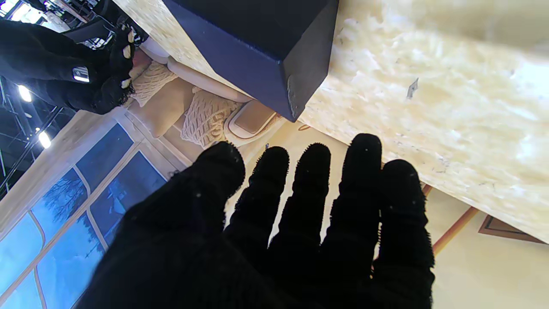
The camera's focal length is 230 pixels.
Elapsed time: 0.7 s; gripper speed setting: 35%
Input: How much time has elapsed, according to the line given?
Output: 0.7 s
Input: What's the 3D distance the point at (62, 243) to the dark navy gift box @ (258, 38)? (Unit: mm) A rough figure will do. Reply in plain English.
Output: A straight line from the point at (62, 243) to the dark navy gift box @ (258, 38) would be 889 mm long.
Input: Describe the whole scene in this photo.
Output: A black-gloved hand or gripper with spread fingers reaches up from the bottom of a tilted view, towards a pale, mottled surface with a dark box on it. To the left are a sofa with beige cushions and a knitted, tasselled throw or cushion, and windows or panes showing blue sky and trees. Another black-gloved hand or gripper appears in the upper left corner.
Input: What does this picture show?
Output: It shows a black-gloved hand or gripper in front of a pale, mottled surface with a dark box on it, in a room with beige cushions and blue window panes.
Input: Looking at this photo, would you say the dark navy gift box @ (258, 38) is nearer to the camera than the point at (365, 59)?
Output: Yep
